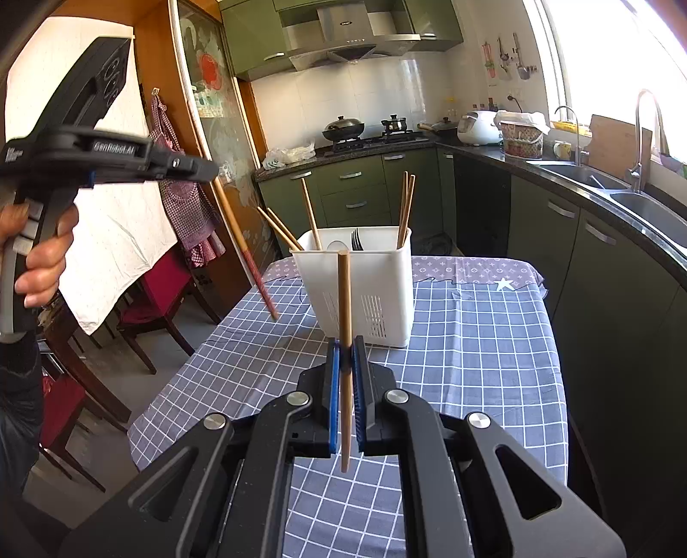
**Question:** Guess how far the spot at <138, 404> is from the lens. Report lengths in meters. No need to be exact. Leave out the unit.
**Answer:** 1.19

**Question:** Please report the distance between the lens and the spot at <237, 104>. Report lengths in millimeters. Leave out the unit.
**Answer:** 1501

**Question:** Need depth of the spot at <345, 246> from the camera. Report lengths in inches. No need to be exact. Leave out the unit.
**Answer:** 14

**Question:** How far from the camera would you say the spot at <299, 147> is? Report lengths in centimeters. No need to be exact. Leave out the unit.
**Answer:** 185

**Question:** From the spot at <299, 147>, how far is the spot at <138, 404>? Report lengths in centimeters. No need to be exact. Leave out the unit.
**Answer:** 217

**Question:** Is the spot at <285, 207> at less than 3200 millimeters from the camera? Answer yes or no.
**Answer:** yes

